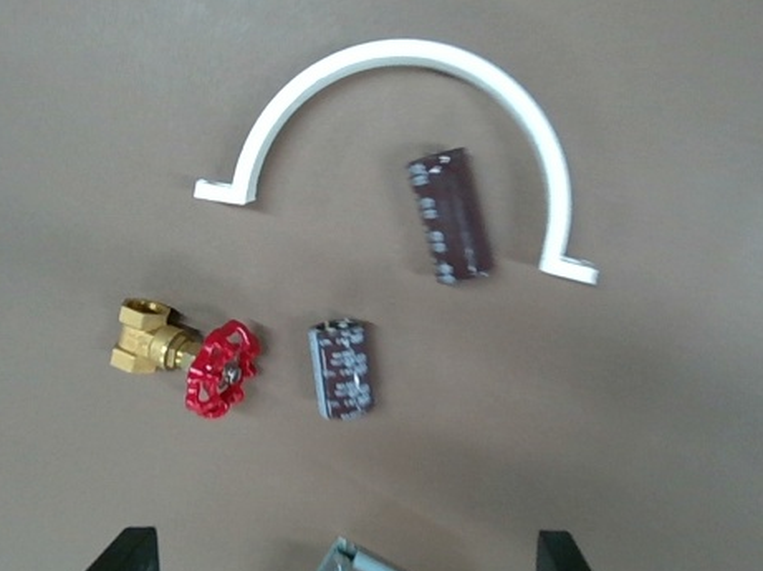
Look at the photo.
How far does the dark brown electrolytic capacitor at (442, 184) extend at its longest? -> 60 millimetres.
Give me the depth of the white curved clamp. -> 292 millimetres.
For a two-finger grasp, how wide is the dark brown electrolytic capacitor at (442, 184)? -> 27 millimetres.
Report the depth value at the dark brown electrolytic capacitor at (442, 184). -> 300 millimetres.
